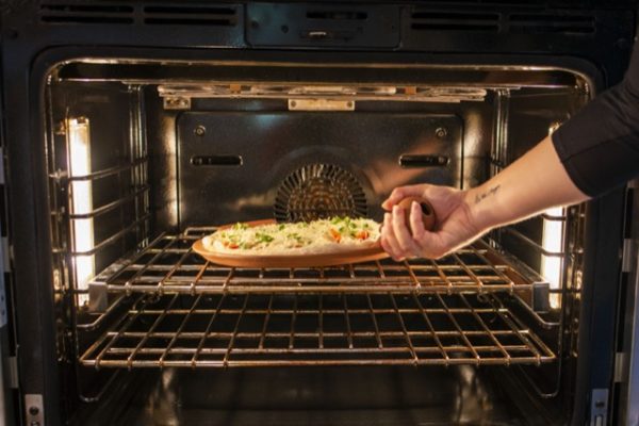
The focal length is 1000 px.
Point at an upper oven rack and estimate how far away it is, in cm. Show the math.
Position in the image: (364, 276)
Edges: (102, 273), (546, 285)
Size in pixels = √((546 - 102)² + (285 - 273)²) = 444 px
Real size ≈ 59.7 cm
Distance from the camera = focal length × real size / size in pixels = 1000 × 59.7 / 444 = 134.5 cm
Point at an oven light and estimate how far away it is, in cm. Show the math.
Position in the image: (80, 202)
Edges: (78, 119), (84, 302)
Size in pixels = √((84 - 78)² + (302 - 119)²) = 183 px
Real size ≈ 23.3 cm
Distance from the camera = focal length × real size / size in pixels = 1000 × 23.3 / 183 = 127.3 cm
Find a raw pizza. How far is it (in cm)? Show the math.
Position in the image: (296, 236)
Edges: (202, 243), (379, 230)
Size in pixels = √((379 - 202)² + (243 - 230)²) = 177 px
Real size ≈ 24.6 cm
Distance from the camera = focal length × real size / size in pixels = 1000 × 24.6 / 177 = 139.0 cm
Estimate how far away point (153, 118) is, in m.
1.465
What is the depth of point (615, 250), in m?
1.153
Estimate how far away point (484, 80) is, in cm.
118.3
